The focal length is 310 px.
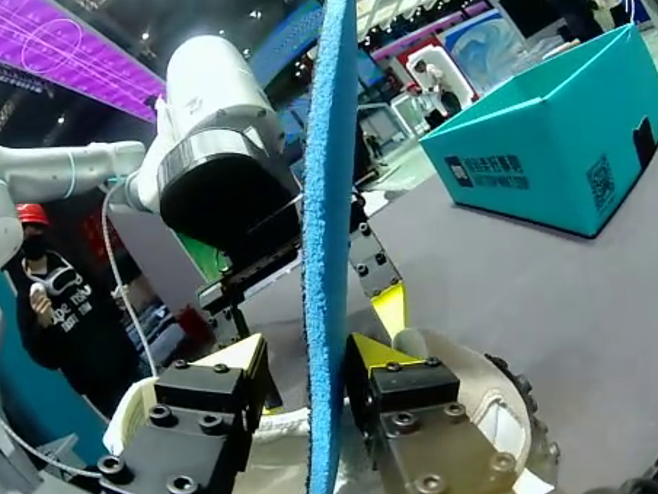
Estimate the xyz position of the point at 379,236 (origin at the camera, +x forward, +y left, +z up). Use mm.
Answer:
(713, -117, 23)

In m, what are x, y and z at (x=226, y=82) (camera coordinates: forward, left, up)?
(0.231, 0.088, 0.143)

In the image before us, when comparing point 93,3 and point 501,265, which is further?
point 93,3

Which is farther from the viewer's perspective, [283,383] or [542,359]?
[283,383]

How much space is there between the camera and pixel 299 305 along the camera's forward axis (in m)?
0.63

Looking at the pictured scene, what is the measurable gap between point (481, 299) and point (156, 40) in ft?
25.32

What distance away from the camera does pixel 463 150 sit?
39.4 centimetres

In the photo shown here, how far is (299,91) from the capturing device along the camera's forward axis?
281.28 inches

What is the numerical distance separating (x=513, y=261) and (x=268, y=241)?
0.854 ft

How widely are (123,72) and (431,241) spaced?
25.229 feet

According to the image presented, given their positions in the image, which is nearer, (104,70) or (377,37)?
(104,70)

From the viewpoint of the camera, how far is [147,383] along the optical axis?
11.2 cm

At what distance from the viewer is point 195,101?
0.731ft

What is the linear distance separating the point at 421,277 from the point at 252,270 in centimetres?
27.2

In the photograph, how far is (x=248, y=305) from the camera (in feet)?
2.97

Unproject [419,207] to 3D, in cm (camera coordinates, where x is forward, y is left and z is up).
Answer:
(70.6, -21.6, 9.1)

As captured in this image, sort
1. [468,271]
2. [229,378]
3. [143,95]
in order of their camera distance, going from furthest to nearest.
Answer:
[143,95] → [468,271] → [229,378]

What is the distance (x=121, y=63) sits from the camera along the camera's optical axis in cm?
475.7

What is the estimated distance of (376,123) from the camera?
756.4cm

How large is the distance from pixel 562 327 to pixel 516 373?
0.05 meters

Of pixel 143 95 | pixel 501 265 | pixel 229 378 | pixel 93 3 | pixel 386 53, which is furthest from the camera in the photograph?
pixel 386 53

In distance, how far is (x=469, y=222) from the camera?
0.46 metres

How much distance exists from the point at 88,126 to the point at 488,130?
8549mm
